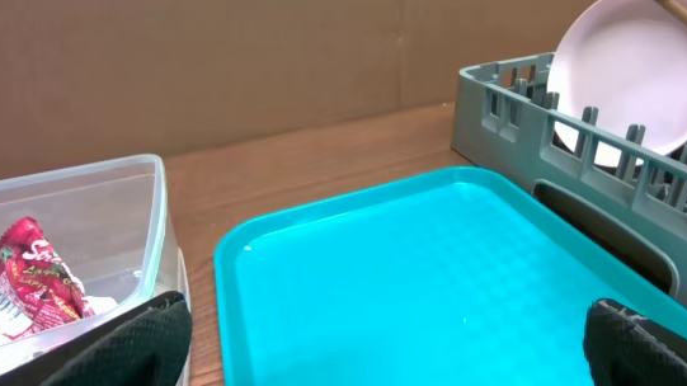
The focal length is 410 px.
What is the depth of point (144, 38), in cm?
49.6
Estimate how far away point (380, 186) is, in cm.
44.1
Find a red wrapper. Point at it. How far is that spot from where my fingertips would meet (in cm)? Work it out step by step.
Where the fingertips would meet: at (386, 314), depth ≈ 9.5 cm
Red wrapper: at (31, 277), depth ≈ 24.3 cm
Ahead = object depth − fingertip depth = 24.3 − 9.5 = 14.8 cm
Right of the fingertips ≈ -21.3 cm
Down from the fingertips ≈ 3.1 cm
Distance = √(ahead² + right² + down²) = √(14.8² + (-21.3)² + 3.1²) = 26.1 cm
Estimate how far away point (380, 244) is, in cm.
38.2
